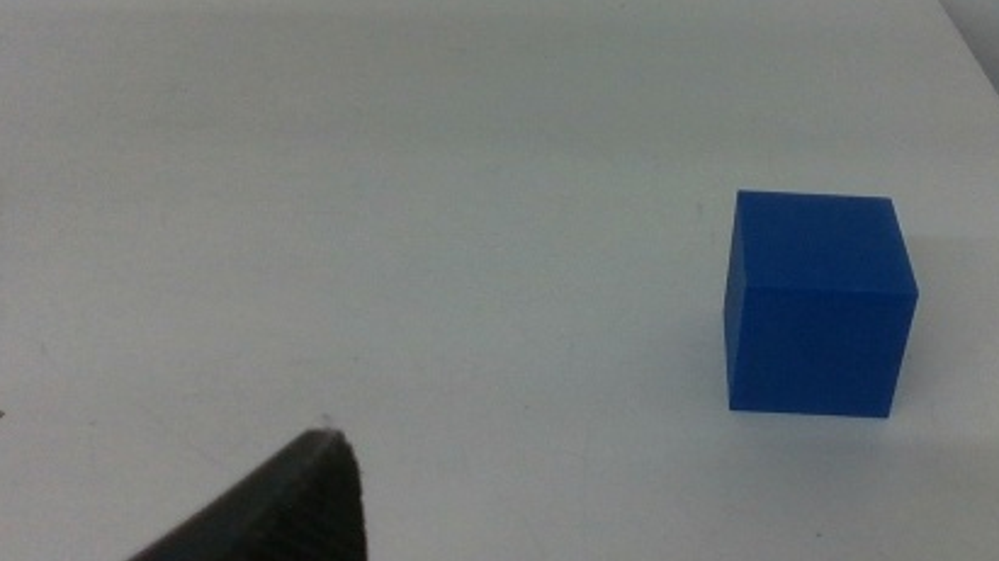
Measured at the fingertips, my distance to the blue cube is 19.3 cm.
